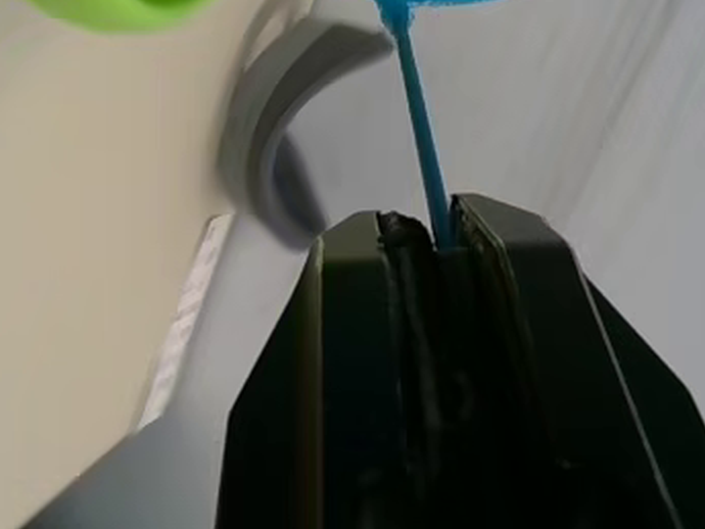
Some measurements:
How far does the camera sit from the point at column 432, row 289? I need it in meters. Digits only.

0.075

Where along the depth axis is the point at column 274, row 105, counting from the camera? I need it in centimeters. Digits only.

46.1

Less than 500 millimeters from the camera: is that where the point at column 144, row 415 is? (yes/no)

No.

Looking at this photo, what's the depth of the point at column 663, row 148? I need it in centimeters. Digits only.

51.9

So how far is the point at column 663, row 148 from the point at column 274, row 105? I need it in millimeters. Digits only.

254

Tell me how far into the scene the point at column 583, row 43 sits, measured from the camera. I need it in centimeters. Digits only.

51.2

